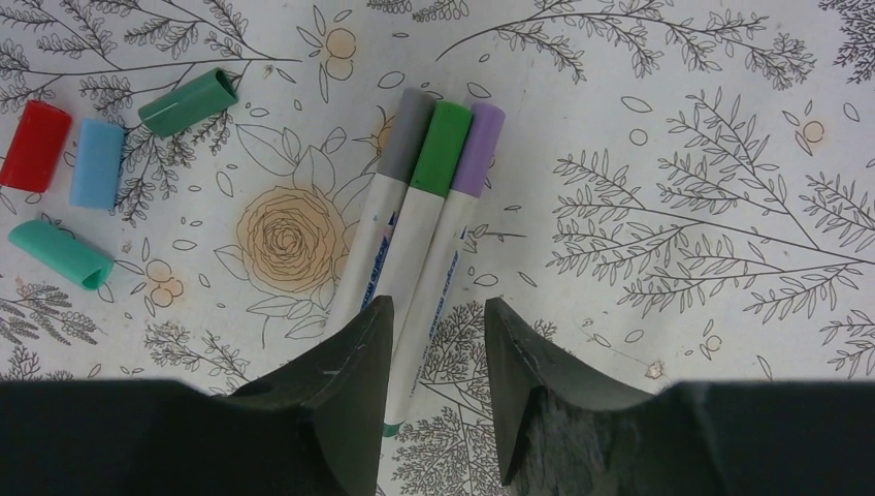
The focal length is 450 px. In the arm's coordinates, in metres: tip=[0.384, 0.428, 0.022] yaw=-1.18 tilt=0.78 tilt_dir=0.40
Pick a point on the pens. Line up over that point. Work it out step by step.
Pens: pixel (413, 237)
Going straight down, the gripper lands at: (440, 301)
Offset right in the picture ≈ -0.009 m
Offset up in the picture ≈ 0.023 m
Picture right, in the arm's axes = (cos(yaw), sin(yaw)) = (cos(-1.18), sin(-1.18)) = (0.381, -0.925)
Picture up, in the arm's axes = (-sin(yaw), cos(yaw)) = (0.925, 0.381)
Move = offset right × picture right + offset up × picture up = -0.009 × (0.381, -0.925) + 0.023 × (0.925, 0.381) = (0.018, 0.017) m
Goal = tip + move = (0.384, 0.428) + (0.018, 0.017) = (0.402, 0.445) m
Distance to move = √(0.018² + 0.017²) = 0.025 m
Lined up already (within 0.02 m)? 0.025 ≥ 0.02, so no
